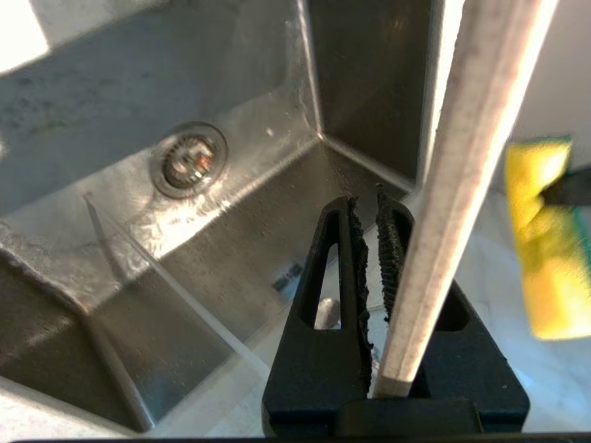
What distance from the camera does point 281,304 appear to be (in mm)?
547

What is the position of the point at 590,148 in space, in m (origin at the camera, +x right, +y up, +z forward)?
(0.432, 0.107, 0.541)

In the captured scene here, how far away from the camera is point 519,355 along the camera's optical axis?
1.776 ft

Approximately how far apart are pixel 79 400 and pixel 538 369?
1.872 ft

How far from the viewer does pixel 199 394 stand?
0.49 metres

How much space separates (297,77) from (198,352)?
1.373ft

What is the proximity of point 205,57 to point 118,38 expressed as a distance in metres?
0.10

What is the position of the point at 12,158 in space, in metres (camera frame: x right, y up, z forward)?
(-0.281, 0.063, 0.416)

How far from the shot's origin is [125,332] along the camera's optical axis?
54.7 centimetres

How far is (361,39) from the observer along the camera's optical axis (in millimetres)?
515

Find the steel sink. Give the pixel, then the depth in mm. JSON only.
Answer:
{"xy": [119, 245], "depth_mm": 556}

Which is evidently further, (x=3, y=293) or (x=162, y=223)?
(x=162, y=223)

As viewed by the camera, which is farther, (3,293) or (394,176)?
(394,176)

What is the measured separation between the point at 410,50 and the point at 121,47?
325 mm

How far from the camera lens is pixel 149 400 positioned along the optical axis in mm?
490

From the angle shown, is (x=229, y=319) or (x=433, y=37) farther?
(x=229, y=319)

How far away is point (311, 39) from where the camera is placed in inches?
22.61

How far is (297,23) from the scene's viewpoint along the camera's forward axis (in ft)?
1.80
